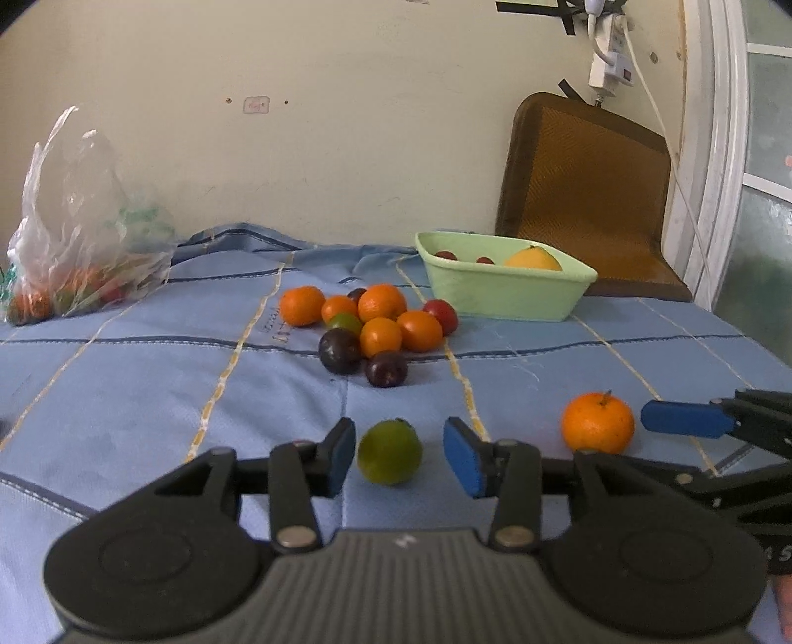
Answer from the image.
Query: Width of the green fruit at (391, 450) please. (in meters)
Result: 0.03
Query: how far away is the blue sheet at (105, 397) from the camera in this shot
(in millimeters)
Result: 184
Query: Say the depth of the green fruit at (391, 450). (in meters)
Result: 0.14
